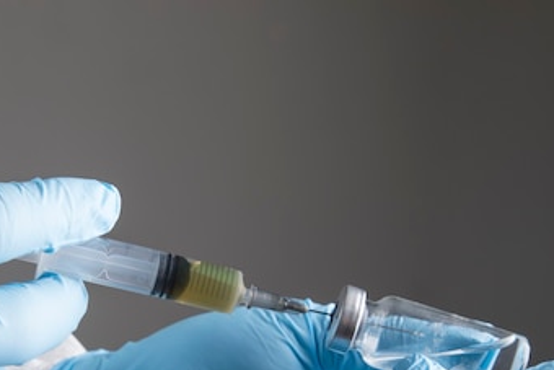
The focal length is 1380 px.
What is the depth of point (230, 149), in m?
0.61
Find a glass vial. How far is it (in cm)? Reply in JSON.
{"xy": [430, 339], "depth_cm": 44.2}
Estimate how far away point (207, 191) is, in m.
0.61
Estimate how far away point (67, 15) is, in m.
0.58
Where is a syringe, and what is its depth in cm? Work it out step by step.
Position in the image: (162, 274)
Opposite edges: (21, 258), (308, 307)
Apparent span = √((308 − 21)² + (307 − 258)²) = 291 px
Physical span ≈ 9.1 cm
Distance from the camera = focal length × physical span ÷ apparent span = 1380 × 9.1 ÷ 291 = 43.2 cm
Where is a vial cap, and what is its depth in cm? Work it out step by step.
Position in the image: (347, 318)
Opposite edges: (336, 351), (357, 287)
Apparent span = √((357 − 336)² + (351 − 287)²) = 67 px
Physical span ≈ 2.1 cm
Distance from the camera = focal length × physical span ÷ apparent span = 1380 × 2.1 ÷ 67 = 43.3 cm
